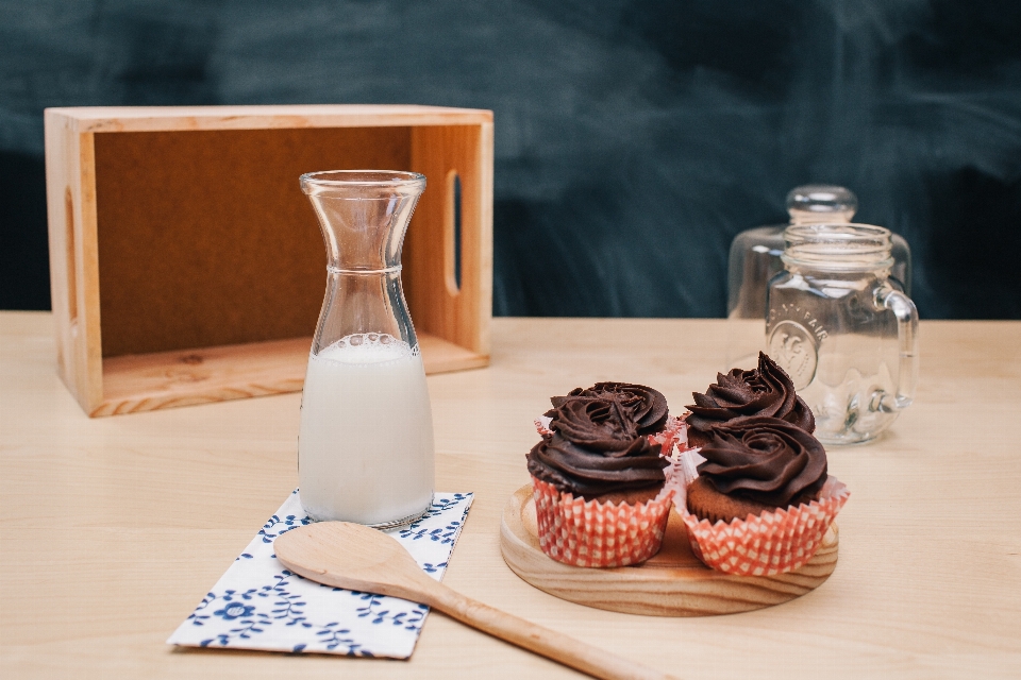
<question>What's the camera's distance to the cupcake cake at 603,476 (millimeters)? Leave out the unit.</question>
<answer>718</answer>
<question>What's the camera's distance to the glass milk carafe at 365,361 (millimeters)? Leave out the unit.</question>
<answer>792</answer>
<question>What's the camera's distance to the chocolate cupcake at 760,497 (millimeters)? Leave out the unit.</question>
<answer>713</answer>
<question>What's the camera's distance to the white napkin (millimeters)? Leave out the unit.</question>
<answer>716</answer>
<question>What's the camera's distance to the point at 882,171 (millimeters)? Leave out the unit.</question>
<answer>1450</answer>
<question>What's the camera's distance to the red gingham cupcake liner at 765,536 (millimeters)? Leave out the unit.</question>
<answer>710</answer>
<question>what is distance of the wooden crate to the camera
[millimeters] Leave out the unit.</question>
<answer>1257</answer>
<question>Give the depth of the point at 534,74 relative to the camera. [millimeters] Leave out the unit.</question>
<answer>1436</answer>
